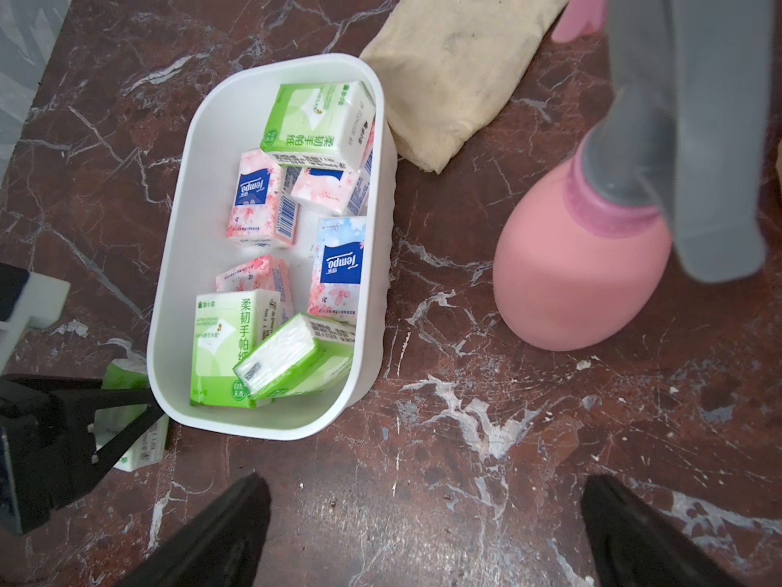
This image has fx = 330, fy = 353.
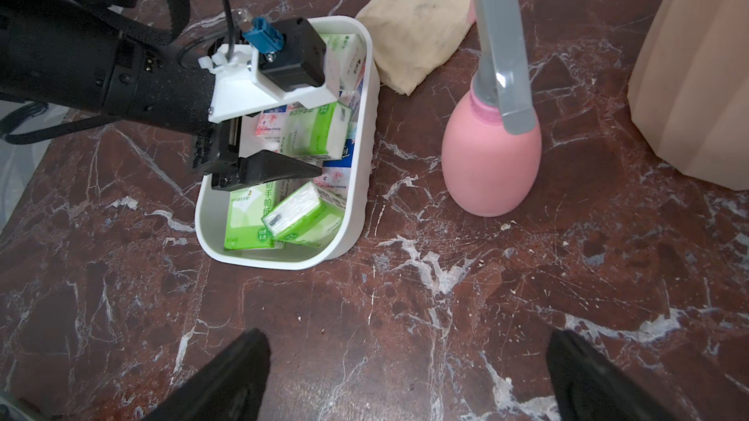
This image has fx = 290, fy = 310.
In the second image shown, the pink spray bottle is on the right.
